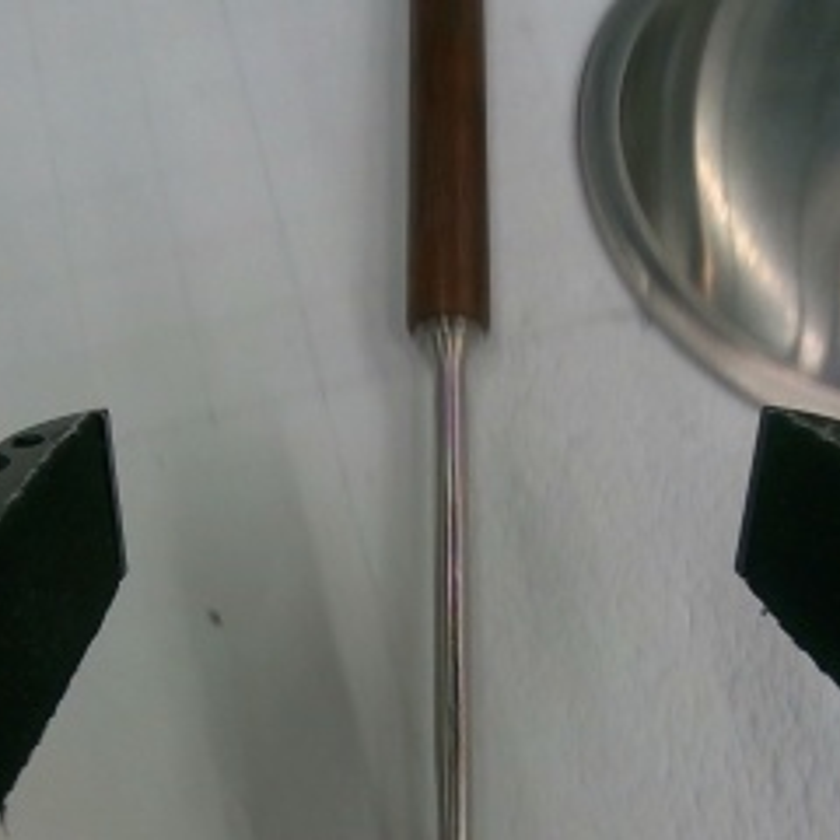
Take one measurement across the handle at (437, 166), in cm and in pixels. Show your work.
Physical size ≈ 1.6 cm
Opposite edges: (411, 166), (484, 166)
Size in pixels = 484 - 411 = 73 px
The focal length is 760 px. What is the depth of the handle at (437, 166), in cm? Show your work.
Depth = focal length · physical size / size in pixels = 760 · 1.6 / 73 = 16.7 cm
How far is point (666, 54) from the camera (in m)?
0.179
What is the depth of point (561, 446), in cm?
15.8
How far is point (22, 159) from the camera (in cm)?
17.6
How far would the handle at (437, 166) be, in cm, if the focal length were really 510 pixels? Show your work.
Depth = focal length · physical size / size in pixels = 510 · 1.6 / 73 = 11.2 cm
